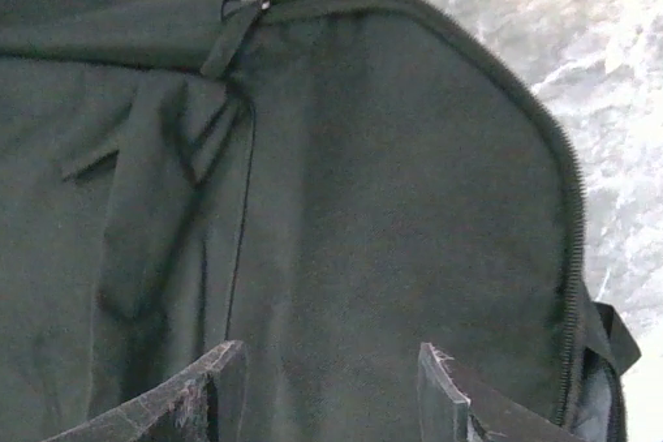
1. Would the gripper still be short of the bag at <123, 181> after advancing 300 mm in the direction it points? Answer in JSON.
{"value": false}
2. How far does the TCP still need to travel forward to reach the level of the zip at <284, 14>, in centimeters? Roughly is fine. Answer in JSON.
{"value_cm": 23}
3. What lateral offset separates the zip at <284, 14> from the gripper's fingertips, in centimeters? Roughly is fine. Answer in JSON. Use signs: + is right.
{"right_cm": -3}
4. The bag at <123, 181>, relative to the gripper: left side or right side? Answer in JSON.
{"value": "left"}
